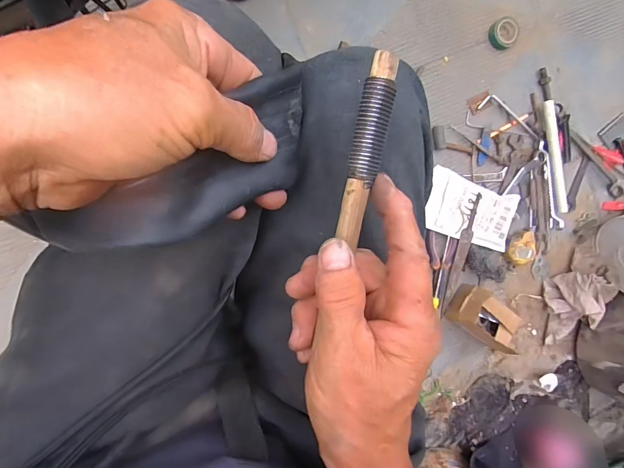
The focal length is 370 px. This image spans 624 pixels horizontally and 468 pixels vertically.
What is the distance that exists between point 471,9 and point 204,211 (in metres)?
0.757

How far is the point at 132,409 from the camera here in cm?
24.6

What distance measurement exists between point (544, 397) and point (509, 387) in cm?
10.3

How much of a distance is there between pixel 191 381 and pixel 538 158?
76.7 cm

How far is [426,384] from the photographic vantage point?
0.781 m

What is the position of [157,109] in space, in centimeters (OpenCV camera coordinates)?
(-5.1, -4.1, 12.3)

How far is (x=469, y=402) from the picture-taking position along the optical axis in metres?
0.789

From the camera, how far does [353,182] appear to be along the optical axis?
18.9cm

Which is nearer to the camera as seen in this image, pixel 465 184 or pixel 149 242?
pixel 149 242

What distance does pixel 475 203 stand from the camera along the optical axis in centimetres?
71.8

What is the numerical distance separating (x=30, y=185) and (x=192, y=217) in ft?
0.202

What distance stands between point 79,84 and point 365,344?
15.1cm

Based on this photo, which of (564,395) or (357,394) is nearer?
(357,394)

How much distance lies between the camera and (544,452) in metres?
0.790

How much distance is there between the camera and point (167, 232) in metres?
0.170

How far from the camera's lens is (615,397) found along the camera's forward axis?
0.817 metres

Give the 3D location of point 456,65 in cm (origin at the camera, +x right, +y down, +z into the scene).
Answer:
(27.8, -32.5, 70.4)

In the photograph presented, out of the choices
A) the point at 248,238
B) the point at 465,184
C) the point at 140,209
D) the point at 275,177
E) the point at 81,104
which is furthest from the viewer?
the point at 465,184

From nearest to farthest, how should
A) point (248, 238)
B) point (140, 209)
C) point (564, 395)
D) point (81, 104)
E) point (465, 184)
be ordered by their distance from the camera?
point (81, 104), point (140, 209), point (248, 238), point (465, 184), point (564, 395)

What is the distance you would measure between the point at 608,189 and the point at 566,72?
0.266 metres

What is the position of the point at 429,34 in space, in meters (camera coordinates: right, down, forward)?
(0.222, -0.378, 0.692)

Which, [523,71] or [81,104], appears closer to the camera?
[81,104]

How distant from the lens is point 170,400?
0.262 m
